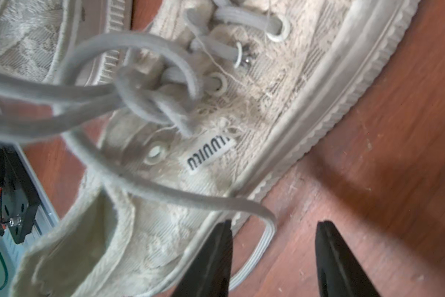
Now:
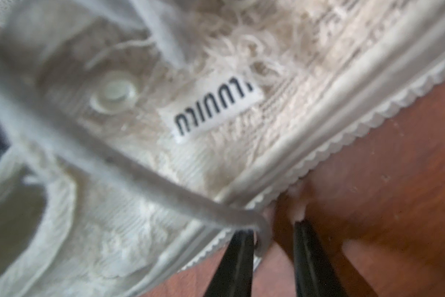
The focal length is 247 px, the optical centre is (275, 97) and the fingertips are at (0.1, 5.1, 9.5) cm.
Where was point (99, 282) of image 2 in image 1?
[147, 272]
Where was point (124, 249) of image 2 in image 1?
[162, 246]
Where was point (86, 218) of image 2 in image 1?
[139, 228]
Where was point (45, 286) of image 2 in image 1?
[113, 280]
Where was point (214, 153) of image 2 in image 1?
[212, 177]
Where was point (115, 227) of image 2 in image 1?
[156, 233]
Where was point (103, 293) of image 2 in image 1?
[150, 280]
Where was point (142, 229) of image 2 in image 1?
[173, 231]
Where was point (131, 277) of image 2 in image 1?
[168, 265]
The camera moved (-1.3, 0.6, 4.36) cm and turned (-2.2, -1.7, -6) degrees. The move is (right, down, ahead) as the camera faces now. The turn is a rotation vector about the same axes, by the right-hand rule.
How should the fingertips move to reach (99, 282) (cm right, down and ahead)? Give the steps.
Match in image 1: (147, 272)
Lens distortion: small, but non-square pixels can throw off triangulation
Estimated depth ≈ 8.3 cm
Right of the camera ≈ -6.0 cm
Down from the camera ≈ 5.8 cm
From the fingertips = (right, down, depth) - fingertips = (-6.0, 5.8, 8.3) - (0.1, 5.1, 9.5) = (-6.1, 0.7, -1.2) cm
Between the fingers? no
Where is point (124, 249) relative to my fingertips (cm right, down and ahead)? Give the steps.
Match in image 1: (162, 246)
Lens distortion: small, but non-square pixels can throw off triangulation
Estimated depth ≈ 8.2 cm
Right of the camera ≈ -5.0 cm
Down from the camera ≈ 4.7 cm
From the fingertips = (right, down, depth) - fingertips = (-5.0, 4.7, 8.2) - (0.1, 5.1, 9.5) = (-5.1, -0.4, -1.3) cm
Between the fingers? no
